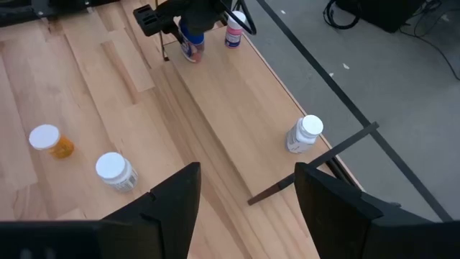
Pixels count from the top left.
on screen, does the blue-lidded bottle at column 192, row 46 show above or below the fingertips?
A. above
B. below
A. above
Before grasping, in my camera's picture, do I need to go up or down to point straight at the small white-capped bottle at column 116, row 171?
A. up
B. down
B. down
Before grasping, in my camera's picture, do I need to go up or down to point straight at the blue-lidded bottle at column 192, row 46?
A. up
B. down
A. up
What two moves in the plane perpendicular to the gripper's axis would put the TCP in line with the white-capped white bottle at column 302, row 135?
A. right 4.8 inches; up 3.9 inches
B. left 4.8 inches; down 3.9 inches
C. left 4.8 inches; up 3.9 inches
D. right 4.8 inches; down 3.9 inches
D. right 4.8 inches; down 3.9 inches
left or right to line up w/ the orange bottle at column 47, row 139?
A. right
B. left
B. left
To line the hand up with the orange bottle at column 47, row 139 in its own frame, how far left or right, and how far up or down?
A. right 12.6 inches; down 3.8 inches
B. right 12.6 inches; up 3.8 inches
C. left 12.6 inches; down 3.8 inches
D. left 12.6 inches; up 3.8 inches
C. left 12.6 inches; down 3.8 inches
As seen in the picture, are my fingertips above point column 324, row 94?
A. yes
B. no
B. no
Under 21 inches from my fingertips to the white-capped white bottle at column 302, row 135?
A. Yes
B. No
A. Yes
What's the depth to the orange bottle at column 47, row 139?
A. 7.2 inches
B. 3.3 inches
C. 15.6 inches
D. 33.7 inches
C. 15.6 inches
